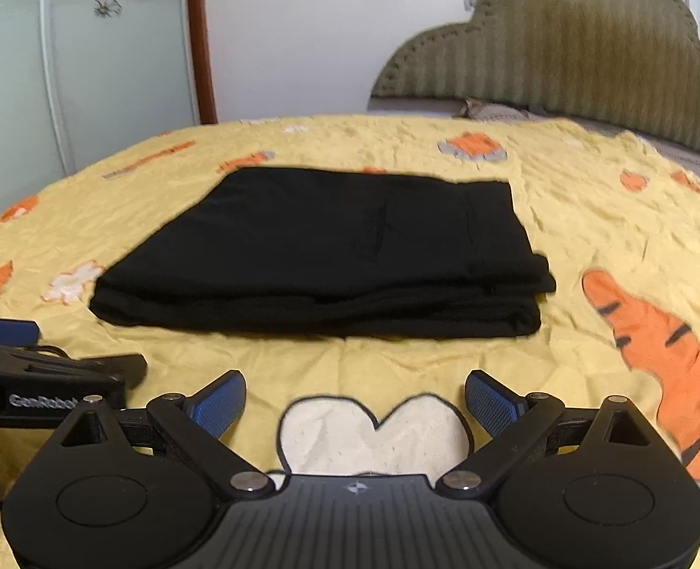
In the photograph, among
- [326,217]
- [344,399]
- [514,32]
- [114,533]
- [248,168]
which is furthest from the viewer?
[514,32]

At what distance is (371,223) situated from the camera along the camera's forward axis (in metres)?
0.239

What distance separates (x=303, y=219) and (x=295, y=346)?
0.107 metres

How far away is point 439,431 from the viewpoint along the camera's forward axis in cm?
13.4

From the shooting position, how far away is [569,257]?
0.236 metres

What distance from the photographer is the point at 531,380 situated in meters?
0.147

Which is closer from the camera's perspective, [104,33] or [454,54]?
[104,33]

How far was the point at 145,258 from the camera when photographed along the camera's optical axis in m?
0.212

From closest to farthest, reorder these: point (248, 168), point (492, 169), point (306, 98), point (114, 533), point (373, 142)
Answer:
point (114, 533), point (248, 168), point (492, 169), point (373, 142), point (306, 98)

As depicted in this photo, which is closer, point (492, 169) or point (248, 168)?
point (248, 168)

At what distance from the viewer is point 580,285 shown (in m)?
0.206

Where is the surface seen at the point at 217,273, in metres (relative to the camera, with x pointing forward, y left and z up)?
(0.192, 0.073, 0.006)

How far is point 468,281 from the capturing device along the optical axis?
0.599 ft

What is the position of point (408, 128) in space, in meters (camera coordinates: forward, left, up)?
(0.610, -0.104, 0.283)

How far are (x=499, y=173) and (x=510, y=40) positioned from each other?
1088 mm

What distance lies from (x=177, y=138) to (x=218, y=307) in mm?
709

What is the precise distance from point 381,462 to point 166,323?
0.454 feet

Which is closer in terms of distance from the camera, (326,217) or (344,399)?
(344,399)

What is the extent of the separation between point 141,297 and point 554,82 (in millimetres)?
1484

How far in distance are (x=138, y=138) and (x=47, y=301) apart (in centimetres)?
112.0

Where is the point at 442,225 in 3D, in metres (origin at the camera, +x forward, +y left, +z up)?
(0.230, -0.061, 0.039)

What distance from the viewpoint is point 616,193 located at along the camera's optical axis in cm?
34.7

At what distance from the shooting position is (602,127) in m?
1.099
